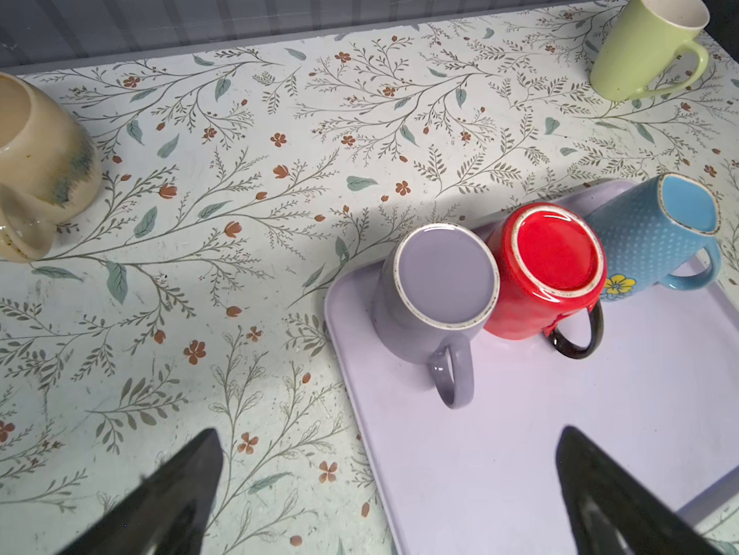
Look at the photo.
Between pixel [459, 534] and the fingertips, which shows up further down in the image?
In the image, pixel [459, 534] appears further down.
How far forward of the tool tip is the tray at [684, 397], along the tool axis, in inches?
The remaining forward travel before the fingers are even with the tray at [684, 397] is 6.0 inches.
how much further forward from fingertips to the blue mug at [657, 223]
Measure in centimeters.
In the pointing direction, the distance still to close between the jaws and the blue mug at [657, 223] is 17.2 centimeters.
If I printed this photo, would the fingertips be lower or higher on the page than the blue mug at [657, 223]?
In the photo, the fingertips appear lower than the blue mug at [657, 223].
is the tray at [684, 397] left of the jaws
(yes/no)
No
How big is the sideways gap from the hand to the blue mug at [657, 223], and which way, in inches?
Compared with the fingertips, the blue mug at [657, 223] sits off to the side by 8.0 inches right.
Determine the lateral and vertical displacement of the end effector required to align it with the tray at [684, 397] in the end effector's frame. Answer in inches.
Aligning the claw with the tray at [684, 397] in the end effector's frame takes 10.5 inches right and 6.1 inches down.
